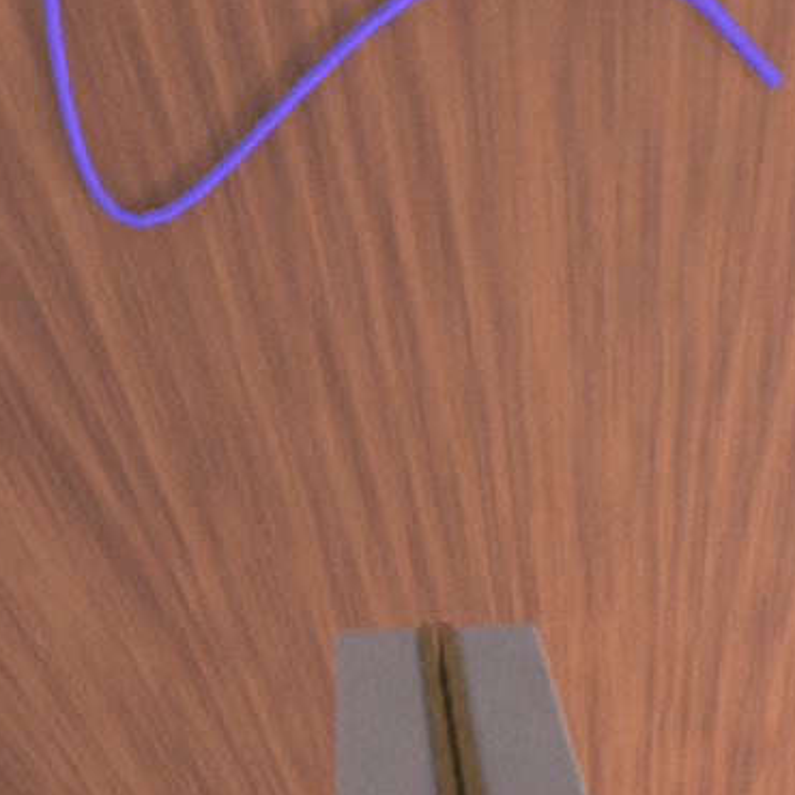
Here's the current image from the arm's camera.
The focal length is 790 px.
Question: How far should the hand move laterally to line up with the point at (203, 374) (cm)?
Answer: 5.1 cm left.

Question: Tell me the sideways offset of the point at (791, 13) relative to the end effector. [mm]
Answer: 88 mm right.

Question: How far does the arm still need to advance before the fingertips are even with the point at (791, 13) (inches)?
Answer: 4.8 in.

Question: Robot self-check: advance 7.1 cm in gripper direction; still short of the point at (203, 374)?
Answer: Yes.

